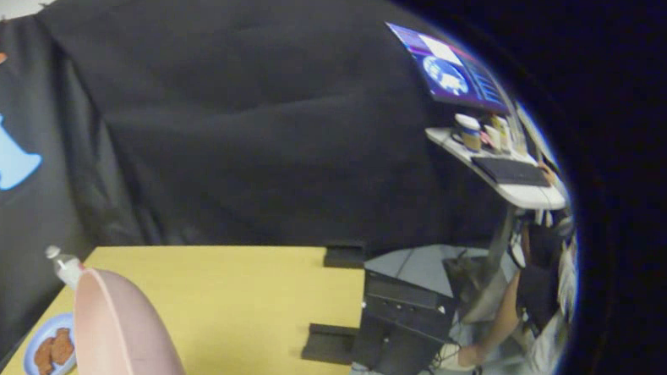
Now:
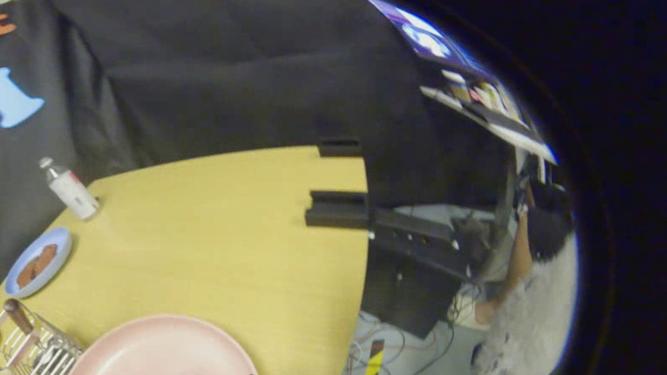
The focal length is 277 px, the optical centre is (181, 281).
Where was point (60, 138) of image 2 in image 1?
[60, 201]
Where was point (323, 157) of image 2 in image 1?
[326, 266]
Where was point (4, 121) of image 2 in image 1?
[1, 181]
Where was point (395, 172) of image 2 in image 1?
[390, 223]
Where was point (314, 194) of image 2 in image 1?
[311, 327]
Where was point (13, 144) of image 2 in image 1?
[12, 209]
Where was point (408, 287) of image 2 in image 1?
[394, 347]
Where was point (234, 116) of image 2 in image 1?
[233, 174]
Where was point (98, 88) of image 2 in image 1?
[96, 138]
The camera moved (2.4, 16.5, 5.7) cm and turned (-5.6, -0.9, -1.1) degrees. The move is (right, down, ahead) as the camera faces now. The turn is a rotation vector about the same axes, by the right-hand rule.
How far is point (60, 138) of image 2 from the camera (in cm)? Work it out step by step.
Same point in image 1: (60, 201)
Lens distortion: too large to triangulate
Depth ≈ 82.1 cm
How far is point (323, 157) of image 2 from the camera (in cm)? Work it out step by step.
Same point in image 1: (326, 266)
Lens distortion: too large to triangulate
Depth ≈ 36.5 cm
